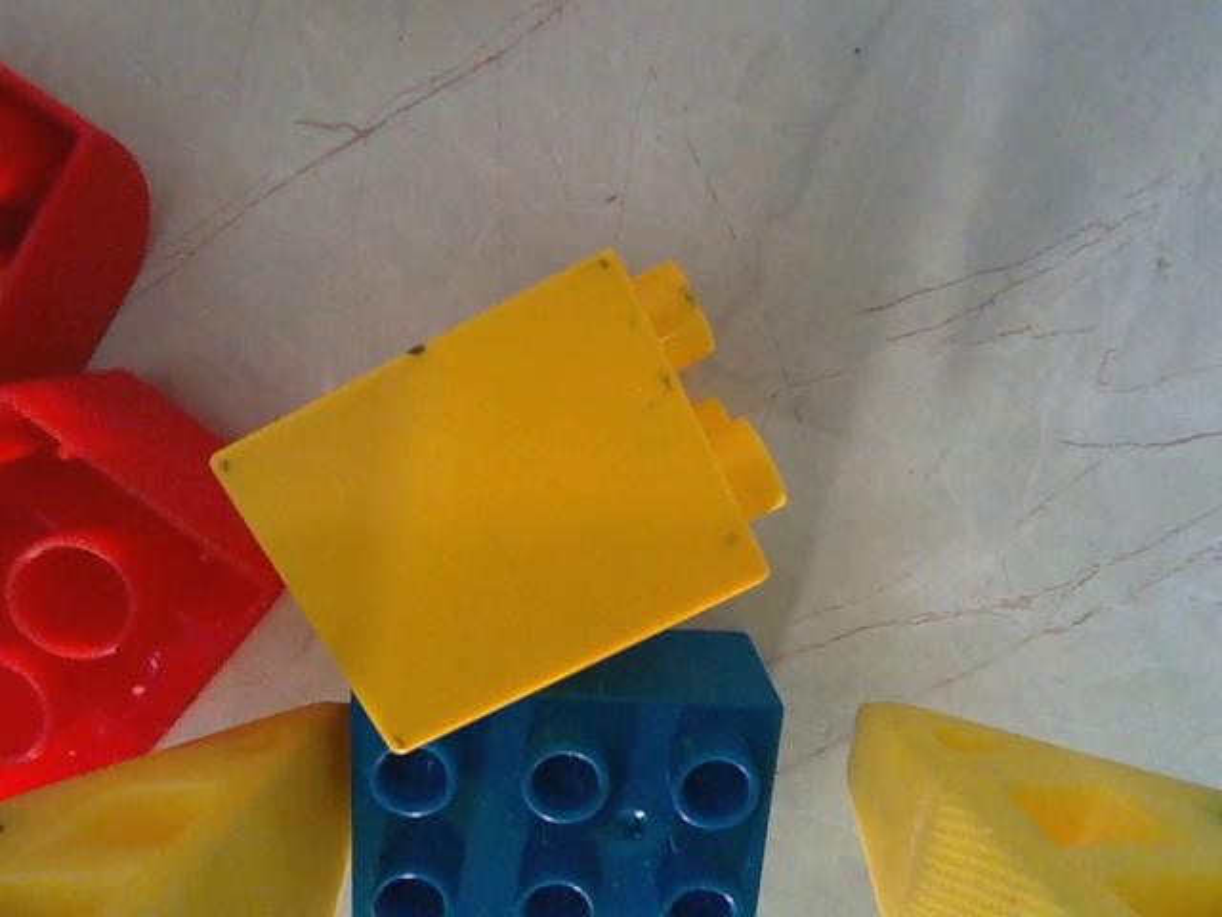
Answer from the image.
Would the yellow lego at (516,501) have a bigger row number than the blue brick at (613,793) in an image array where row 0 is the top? no
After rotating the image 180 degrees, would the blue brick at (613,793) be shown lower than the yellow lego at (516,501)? no
